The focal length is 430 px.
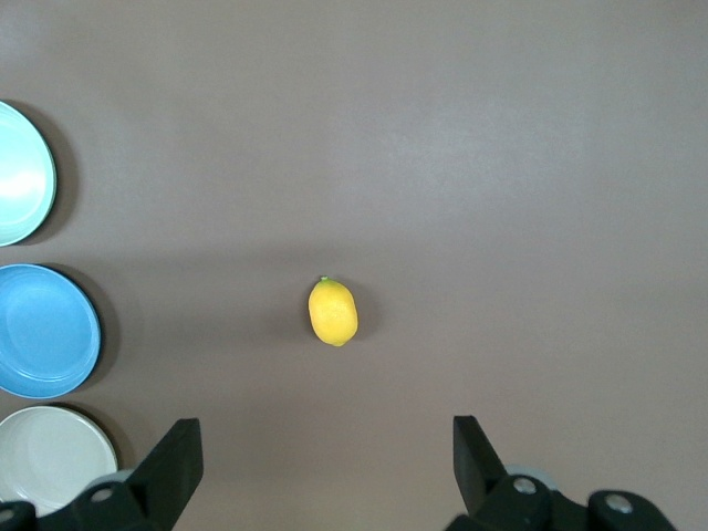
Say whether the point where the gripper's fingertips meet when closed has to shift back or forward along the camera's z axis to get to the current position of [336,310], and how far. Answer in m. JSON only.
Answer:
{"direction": "forward", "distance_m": 0.371}

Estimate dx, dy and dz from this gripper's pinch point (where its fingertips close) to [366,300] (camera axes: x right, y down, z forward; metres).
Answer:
(0.025, -0.014, 0.430)

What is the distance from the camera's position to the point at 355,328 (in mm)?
551

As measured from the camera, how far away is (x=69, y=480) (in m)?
0.644

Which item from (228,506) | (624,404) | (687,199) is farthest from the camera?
(228,506)

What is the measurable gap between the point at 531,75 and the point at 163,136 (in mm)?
488

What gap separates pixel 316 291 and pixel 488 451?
0.437 metres

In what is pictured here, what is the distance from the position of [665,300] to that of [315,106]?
53.3 centimetres

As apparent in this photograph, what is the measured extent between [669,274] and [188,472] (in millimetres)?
638

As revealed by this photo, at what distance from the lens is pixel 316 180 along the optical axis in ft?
1.878

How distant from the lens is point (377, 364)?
608mm

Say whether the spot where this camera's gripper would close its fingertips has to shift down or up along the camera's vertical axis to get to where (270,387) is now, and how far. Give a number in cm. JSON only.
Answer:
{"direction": "down", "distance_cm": 11.6}

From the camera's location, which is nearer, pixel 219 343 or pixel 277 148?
pixel 277 148

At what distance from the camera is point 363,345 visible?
0.605 meters

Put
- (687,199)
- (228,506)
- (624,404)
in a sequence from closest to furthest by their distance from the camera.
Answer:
(687,199)
(624,404)
(228,506)

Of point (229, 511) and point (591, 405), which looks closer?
point (591, 405)

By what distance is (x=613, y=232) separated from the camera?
56.0cm

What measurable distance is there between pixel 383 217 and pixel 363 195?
0.040 meters

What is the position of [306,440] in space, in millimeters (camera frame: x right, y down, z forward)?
(-74, 257, 632)

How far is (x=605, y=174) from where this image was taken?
549 millimetres

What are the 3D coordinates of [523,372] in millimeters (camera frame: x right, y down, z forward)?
(234, 147, 597)

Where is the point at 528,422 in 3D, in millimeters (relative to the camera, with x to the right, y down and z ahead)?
(245, 221, 608)

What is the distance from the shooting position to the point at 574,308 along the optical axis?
1.898 ft

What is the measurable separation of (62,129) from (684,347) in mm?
902

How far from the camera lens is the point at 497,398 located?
605mm

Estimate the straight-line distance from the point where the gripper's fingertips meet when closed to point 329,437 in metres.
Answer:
0.504

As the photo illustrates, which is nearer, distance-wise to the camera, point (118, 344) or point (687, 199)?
point (687, 199)
